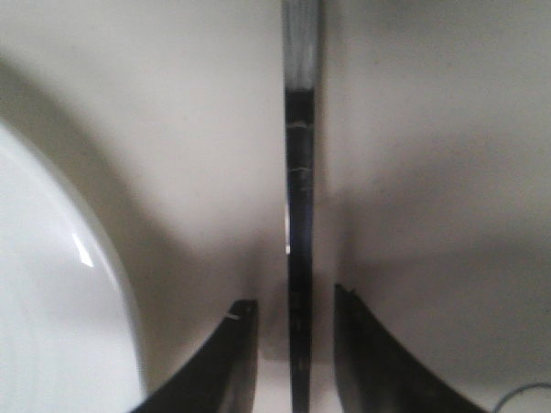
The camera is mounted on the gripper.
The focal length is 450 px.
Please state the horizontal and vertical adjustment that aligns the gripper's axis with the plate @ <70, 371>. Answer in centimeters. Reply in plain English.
It's 6.8 cm to the left and 2.1 cm down.
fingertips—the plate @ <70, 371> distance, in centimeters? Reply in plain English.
Around 7.2 cm, I'd say.
